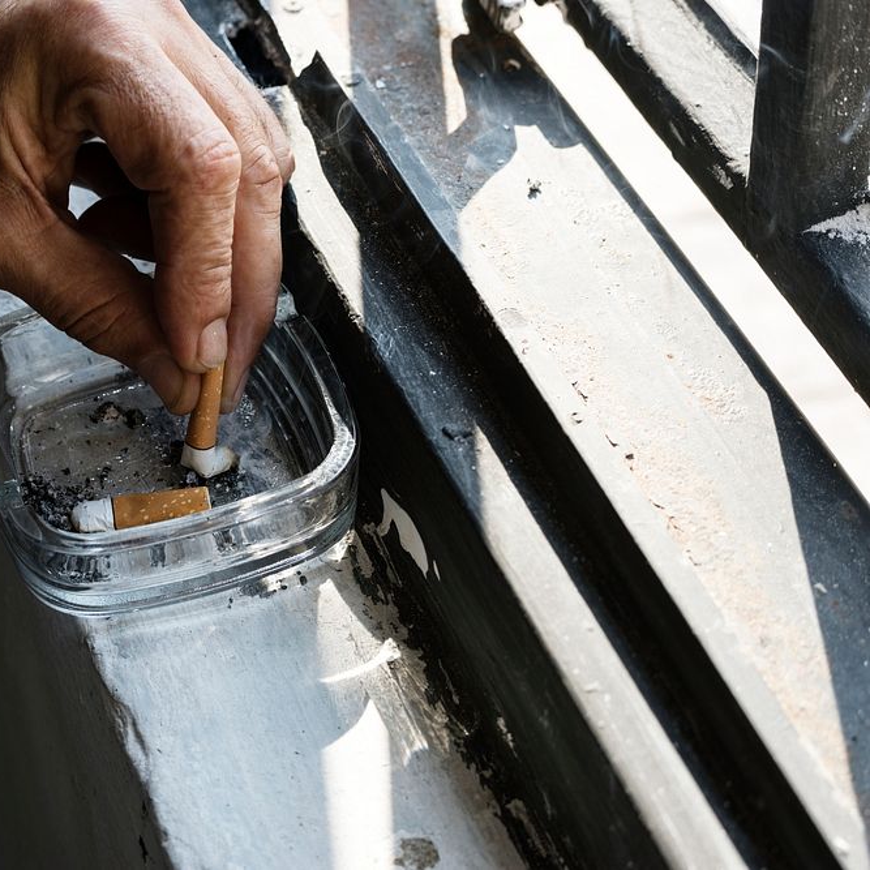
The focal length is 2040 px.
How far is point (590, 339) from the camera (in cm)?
50.9
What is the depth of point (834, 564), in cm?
46.3
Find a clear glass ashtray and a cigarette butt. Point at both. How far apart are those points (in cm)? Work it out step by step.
Clear glass ashtray: pixel (136, 450), depth ≈ 56.2 cm
Cigarette butt: pixel (140, 509), depth ≈ 52.6 cm
Difference across the image ≈ 1.5 cm
Depth difference = 56.2 − 52.6 = 3.6 cm
Straight-line distance = √(difference across the image² + depth difference²) = √(1.5² + 3.6²) = 3.9 cm
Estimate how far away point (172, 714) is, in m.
0.503
